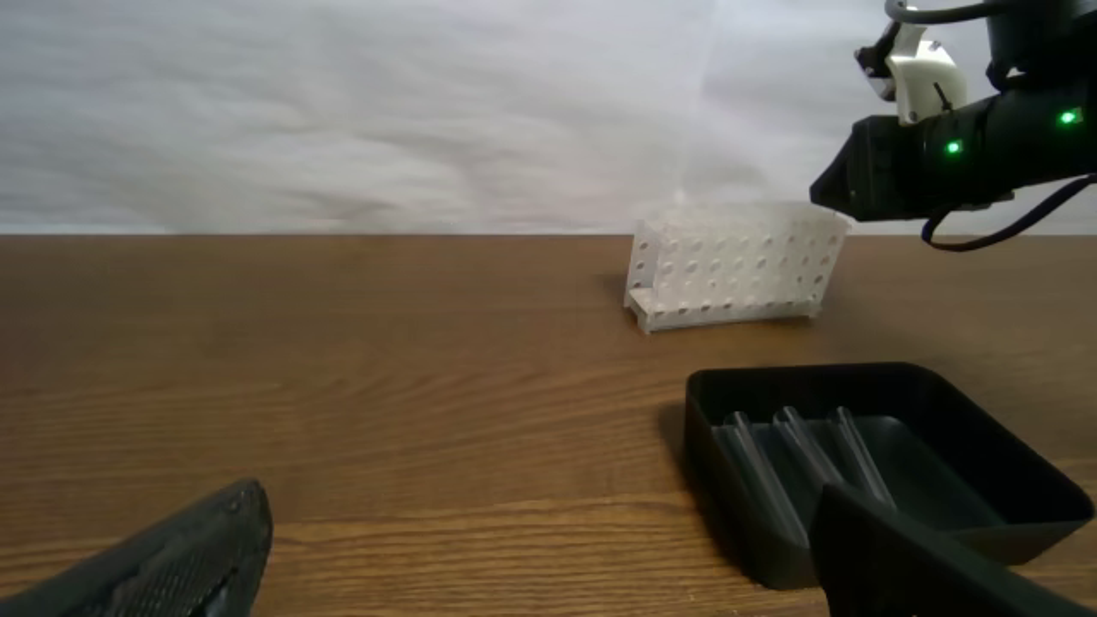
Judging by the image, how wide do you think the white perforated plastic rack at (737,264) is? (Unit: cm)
9.8 centimeters.
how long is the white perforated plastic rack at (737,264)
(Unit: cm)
18.6 centimeters.
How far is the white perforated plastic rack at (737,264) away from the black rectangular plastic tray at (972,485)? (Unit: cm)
22.2 centimeters.
